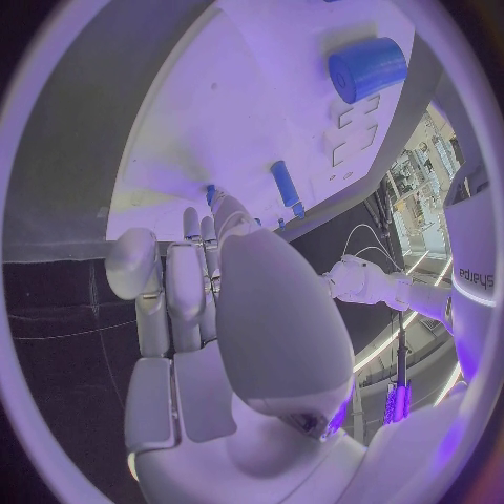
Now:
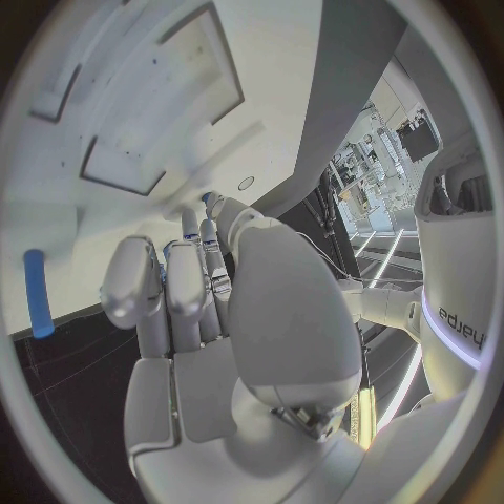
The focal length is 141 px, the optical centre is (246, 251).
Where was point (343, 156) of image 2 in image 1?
[399, 164]
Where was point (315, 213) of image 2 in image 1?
[373, 214]
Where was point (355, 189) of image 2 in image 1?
[410, 200]
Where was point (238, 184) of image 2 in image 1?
[344, 175]
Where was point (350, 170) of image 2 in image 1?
[406, 179]
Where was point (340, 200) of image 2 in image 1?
[395, 210]
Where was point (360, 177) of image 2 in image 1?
[416, 188]
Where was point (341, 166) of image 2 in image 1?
[397, 174]
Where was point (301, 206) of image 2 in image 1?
[362, 206]
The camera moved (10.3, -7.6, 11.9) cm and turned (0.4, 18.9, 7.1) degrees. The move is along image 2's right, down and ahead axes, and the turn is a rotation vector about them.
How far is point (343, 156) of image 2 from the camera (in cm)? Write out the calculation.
Same point in image 1: (399, 164)
Lens distortion: too large to triangulate
Estimated depth ≈ 244.7 cm
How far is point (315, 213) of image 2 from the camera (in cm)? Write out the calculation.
Same point in image 1: (373, 214)
Lens distortion: too large to triangulate
Estimated depth ≈ 63.8 cm
